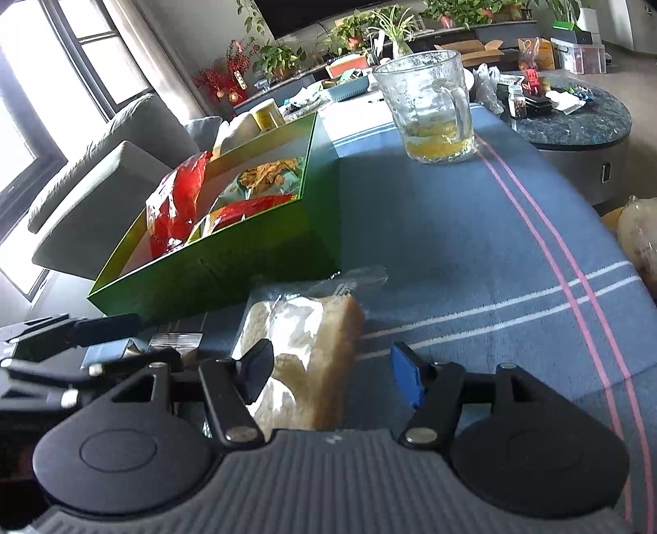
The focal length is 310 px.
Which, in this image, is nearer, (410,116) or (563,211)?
(563,211)

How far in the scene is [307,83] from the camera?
1987 mm

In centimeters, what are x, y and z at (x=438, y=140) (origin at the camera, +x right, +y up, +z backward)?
(10.0, 12.4, -25.5)

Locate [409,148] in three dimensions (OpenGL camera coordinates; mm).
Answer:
(79, 127, -288)

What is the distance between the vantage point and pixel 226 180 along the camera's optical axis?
379 millimetres

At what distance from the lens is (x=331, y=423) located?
12.8 cm

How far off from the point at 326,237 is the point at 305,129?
0.20 m

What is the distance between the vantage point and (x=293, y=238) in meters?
0.20

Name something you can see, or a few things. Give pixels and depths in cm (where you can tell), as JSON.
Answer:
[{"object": "green box", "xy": [246, 255], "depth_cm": 21.2}, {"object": "grey sofa", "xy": [103, 164], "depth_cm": 46.3}, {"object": "small silvery packet", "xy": [177, 341]}, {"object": "glass mug", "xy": [431, 111]}, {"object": "dark round table", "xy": [575, 123]}]

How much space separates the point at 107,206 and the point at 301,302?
0.61m

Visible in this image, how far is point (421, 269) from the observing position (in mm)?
198

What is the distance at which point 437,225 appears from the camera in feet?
0.72

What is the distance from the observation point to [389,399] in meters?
0.15

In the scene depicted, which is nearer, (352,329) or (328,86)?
(352,329)

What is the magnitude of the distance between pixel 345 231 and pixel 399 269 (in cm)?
6.9

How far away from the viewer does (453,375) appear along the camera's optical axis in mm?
82

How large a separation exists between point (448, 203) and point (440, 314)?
10.5 centimetres

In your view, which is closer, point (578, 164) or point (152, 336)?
point (152, 336)
